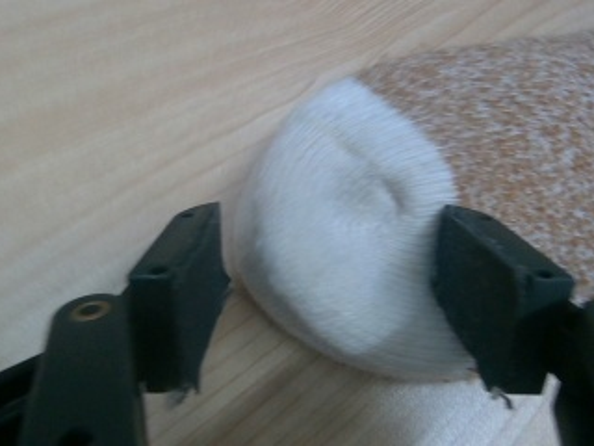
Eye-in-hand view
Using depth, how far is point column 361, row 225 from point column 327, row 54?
8.6 cm
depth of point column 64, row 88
13.2 cm
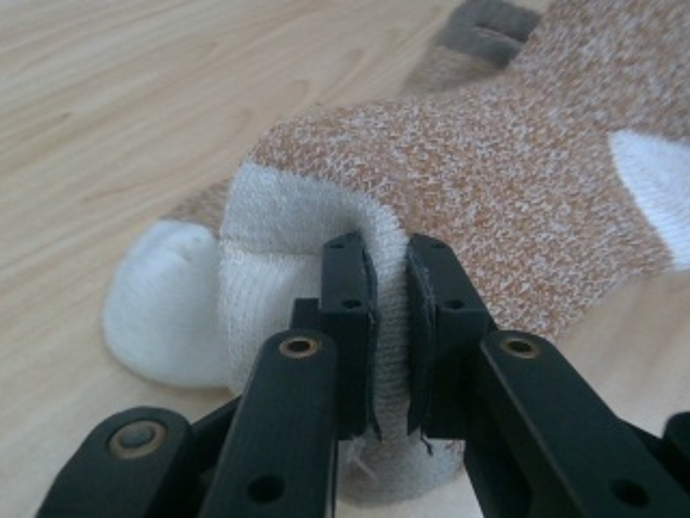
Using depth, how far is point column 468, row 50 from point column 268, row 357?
27.3 cm
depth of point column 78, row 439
16.2 cm
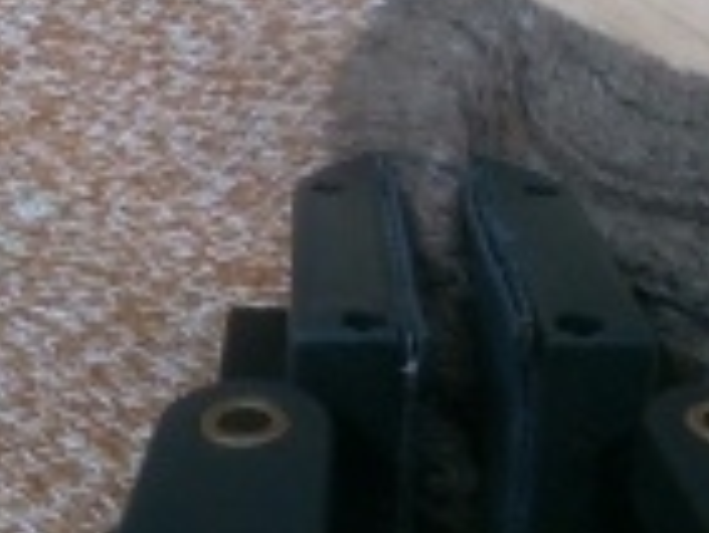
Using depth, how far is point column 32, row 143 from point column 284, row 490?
6.7 cm
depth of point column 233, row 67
12.2 cm
